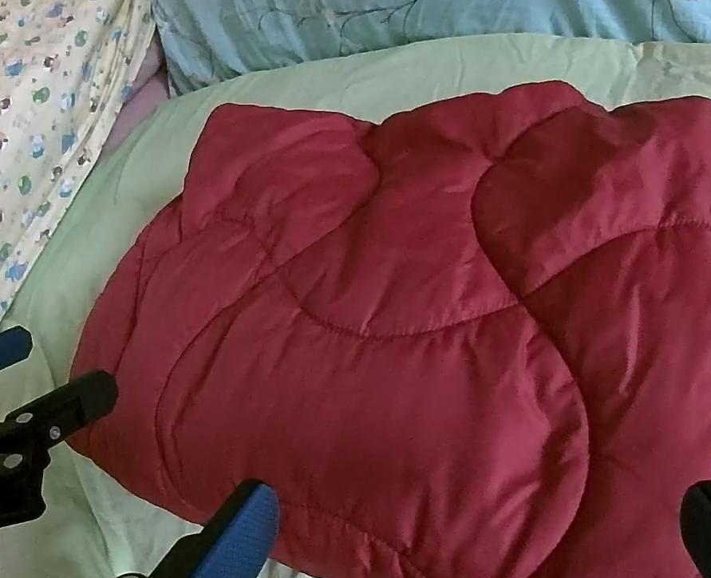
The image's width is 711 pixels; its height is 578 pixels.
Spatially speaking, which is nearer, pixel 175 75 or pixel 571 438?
pixel 571 438

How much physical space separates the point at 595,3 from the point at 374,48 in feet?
0.992

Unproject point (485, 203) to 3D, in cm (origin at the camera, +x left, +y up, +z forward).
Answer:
(-6.2, 4.2, 23.3)

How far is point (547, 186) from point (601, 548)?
0.527 ft

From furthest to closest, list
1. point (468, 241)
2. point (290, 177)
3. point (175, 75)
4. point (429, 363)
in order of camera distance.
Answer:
point (175, 75) → point (290, 177) → point (468, 241) → point (429, 363)

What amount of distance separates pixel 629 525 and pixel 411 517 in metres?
0.074

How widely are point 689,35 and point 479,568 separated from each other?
56.9 cm

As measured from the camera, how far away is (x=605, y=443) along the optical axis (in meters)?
0.142

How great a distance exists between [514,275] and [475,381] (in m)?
0.052

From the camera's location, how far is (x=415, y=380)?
18.0cm

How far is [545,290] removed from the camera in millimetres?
187

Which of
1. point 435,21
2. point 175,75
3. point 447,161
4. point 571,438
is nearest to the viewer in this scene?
point 571,438

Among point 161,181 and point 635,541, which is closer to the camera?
point 635,541

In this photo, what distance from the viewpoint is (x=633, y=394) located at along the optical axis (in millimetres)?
145

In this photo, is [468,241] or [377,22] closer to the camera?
[468,241]

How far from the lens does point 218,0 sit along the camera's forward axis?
68.5 cm

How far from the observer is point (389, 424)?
174 mm

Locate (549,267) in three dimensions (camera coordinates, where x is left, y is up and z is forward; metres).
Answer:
(-0.079, 0.010, 0.191)

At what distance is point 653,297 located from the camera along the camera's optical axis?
6.32 inches

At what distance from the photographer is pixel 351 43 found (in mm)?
645

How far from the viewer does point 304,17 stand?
64.2cm

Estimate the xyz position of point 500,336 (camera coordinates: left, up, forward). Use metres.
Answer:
(-0.054, -0.018, 0.180)

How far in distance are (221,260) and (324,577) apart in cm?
17.8
